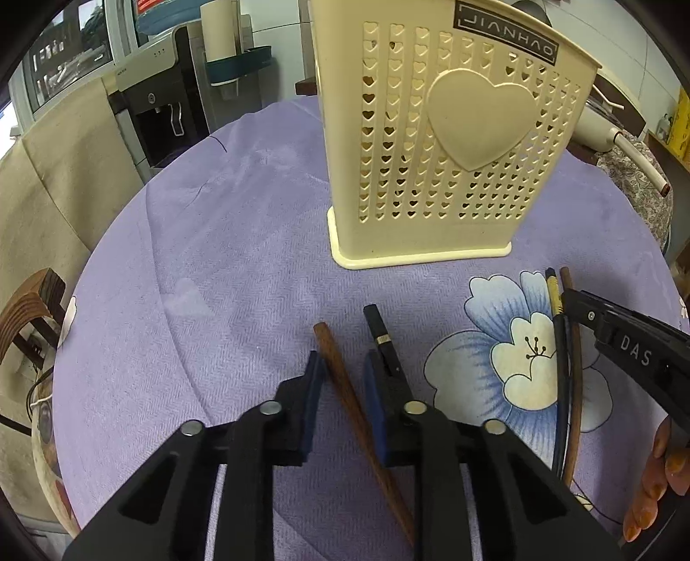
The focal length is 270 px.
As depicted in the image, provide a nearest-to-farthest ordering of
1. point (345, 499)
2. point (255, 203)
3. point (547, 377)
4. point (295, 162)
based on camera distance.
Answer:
point (345, 499) < point (547, 377) < point (255, 203) < point (295, 162)

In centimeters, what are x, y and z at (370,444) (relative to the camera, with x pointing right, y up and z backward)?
(1.2, -6.9, -10.4)

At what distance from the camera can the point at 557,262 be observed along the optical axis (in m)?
0.16

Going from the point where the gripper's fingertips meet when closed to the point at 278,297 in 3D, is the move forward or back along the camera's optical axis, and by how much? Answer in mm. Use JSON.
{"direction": "forward", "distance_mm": 19}

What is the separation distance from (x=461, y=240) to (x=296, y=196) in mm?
129

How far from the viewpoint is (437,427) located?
0.219ft

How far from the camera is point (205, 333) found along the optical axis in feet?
0.45

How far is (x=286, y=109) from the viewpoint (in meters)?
0.32

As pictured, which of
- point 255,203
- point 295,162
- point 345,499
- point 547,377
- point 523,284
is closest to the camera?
point 345,499

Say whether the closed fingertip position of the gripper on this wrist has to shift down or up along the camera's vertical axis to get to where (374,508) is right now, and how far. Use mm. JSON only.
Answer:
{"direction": "down", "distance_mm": 62}

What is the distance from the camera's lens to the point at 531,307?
142 mm

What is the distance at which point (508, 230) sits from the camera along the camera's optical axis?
14.8 centimetres

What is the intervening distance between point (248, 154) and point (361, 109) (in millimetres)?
213

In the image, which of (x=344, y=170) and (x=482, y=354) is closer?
(x=344, y=170)

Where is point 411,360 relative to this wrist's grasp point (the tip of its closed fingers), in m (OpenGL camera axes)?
(0.034, -0.001, 0.002)

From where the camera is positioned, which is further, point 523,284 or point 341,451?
point 523,284

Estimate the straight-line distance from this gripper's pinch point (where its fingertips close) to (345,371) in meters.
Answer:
0.007

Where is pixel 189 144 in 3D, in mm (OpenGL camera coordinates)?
(-416, 393, -543)

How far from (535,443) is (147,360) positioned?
0.23 metres

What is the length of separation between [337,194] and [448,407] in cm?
11.7

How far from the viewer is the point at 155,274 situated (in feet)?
0.53

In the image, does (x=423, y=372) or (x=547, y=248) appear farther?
(x=547, y=248)

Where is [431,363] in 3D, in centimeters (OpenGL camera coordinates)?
(4.5, -3.7, -12.7)

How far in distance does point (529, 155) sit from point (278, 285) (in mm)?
159

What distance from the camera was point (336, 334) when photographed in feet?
0.45

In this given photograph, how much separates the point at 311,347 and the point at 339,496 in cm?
7.6

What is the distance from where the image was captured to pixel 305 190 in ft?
0.67
